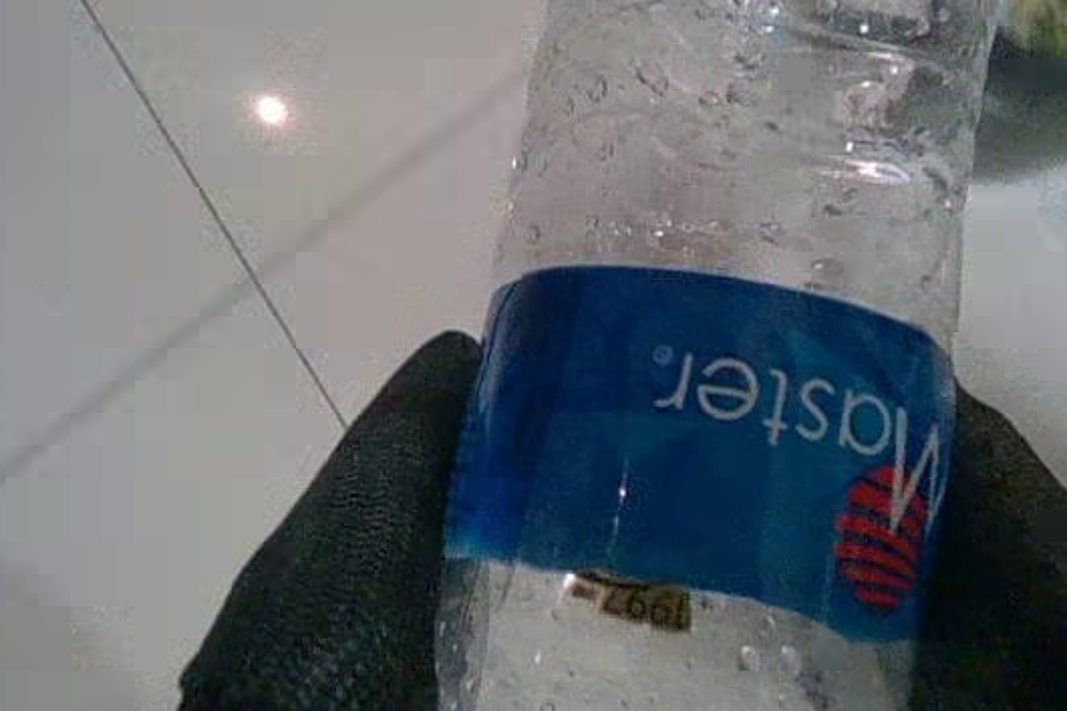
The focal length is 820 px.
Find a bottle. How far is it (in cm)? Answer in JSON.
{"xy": [699, 486], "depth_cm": 6.5}
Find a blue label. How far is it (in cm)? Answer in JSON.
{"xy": [677, 428], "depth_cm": 6.6}
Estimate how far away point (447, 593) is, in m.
0.073
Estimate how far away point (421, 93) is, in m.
0.655
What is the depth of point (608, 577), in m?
0.068
